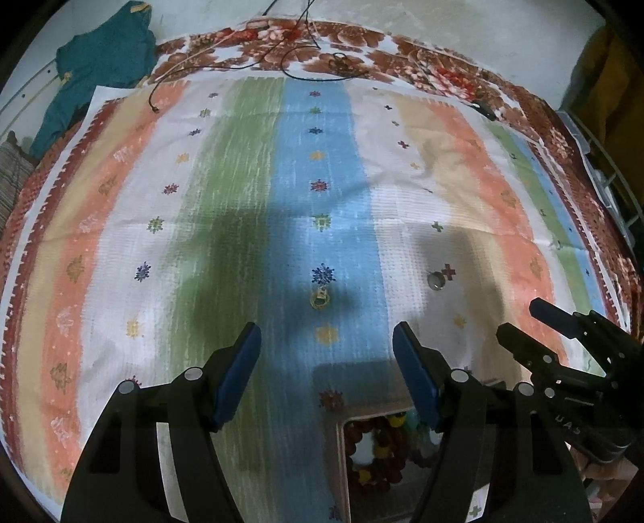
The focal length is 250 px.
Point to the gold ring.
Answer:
(320,298)

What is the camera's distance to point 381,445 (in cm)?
16.7

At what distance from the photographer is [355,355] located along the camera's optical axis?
0.21 metres

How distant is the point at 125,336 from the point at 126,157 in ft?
0.93

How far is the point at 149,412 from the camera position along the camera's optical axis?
58 mm

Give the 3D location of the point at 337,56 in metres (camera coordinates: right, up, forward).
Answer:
(0.028, 0.549, 0.478)

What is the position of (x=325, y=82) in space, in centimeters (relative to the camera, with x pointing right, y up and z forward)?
(-0.3, 38.4, 41.5)

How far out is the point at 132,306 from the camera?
185mm

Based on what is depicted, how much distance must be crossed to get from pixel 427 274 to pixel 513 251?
17.4 centimetres

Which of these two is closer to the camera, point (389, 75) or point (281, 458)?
point (281, 458)

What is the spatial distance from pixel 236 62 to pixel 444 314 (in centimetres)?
66.9

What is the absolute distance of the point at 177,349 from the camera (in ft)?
0.59

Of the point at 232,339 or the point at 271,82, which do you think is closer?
the point at 232,339

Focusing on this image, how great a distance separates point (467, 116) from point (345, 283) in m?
0.56

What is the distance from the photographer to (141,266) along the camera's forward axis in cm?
20.4

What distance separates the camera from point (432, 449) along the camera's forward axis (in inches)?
6.59

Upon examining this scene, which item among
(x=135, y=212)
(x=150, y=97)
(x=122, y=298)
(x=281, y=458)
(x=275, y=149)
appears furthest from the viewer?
(x=150, y=97)

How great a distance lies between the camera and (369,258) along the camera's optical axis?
0.817 feet

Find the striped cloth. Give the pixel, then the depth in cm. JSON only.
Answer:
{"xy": [463, 201], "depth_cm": 30.5}
